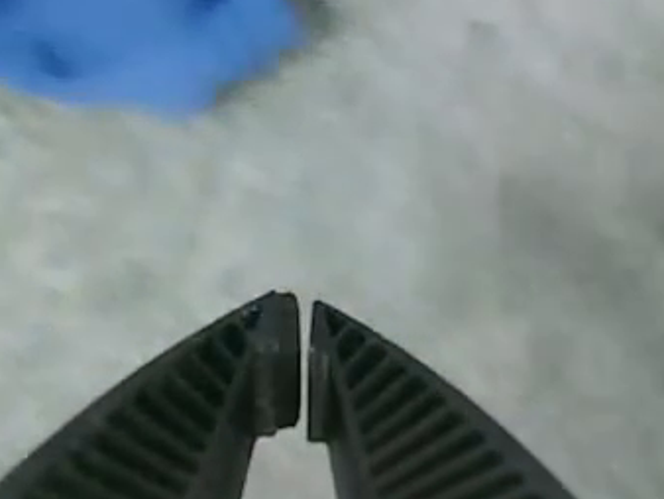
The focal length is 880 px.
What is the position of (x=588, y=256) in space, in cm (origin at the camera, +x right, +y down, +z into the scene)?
(6.7, 0.2, 23.0)

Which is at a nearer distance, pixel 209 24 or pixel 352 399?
pixel 352 399

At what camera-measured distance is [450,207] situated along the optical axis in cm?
22.3

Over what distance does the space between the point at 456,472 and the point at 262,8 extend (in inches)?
5.14

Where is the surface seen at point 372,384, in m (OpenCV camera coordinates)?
(0.005, 0.017, 0.113)

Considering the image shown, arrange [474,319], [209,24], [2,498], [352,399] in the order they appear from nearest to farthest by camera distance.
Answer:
[2,498] → [352,399] → [209,24] → [474,319]

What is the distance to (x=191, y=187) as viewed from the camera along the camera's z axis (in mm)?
215

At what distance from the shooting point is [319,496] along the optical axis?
23.6 centimetres

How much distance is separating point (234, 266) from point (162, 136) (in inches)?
1.43

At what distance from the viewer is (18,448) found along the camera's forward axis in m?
0.225

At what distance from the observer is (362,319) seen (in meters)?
0.227

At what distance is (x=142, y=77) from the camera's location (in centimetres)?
20.0

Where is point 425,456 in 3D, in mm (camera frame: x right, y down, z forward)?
(10, 23, 100)

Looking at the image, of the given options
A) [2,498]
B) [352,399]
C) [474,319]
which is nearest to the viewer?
[2,498]

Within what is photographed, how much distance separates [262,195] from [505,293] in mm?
68

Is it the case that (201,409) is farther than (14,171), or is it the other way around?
(14,171)

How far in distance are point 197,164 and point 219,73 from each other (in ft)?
0.078

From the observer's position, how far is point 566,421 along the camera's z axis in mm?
239

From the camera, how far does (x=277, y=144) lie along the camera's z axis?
21.5 cm

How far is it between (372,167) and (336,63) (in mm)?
27

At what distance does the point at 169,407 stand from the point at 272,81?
12.1 cm

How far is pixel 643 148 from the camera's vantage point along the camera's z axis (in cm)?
22.6

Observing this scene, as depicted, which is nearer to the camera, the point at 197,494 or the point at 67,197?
the point at 197,494
